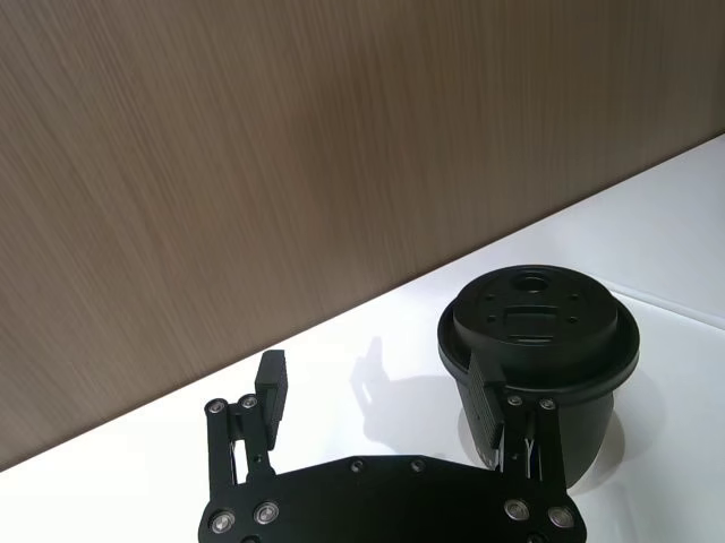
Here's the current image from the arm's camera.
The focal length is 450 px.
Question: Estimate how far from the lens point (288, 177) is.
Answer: About 0.353 meters

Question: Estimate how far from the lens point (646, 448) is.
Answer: About 0.242 meters

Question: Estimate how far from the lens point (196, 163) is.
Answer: About 0.319 meters

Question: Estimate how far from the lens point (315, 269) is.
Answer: About 0.395 meters

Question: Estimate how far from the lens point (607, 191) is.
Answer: About 0.513 meters

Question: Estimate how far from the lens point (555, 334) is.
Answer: About 0.182 meters

